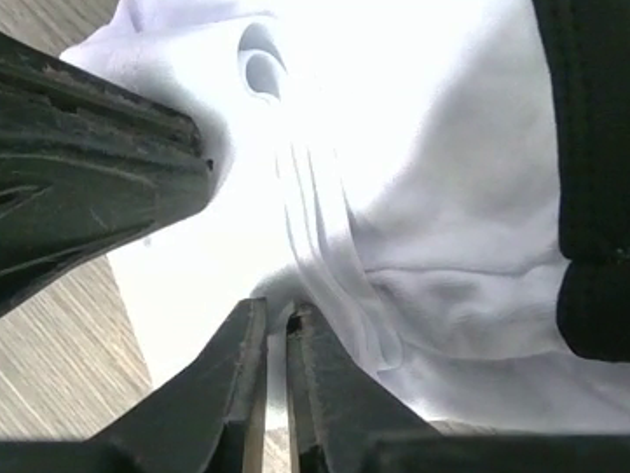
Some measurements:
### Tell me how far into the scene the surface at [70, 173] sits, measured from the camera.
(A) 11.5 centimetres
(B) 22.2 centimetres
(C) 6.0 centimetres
A

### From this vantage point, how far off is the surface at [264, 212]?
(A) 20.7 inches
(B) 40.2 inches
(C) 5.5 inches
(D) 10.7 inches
C

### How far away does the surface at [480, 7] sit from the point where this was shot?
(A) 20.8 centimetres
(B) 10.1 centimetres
B

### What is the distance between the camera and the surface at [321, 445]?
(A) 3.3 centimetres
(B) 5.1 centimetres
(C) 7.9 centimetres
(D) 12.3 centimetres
C

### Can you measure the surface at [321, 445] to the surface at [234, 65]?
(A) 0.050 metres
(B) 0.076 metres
B

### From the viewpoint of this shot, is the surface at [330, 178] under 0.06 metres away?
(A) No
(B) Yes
A

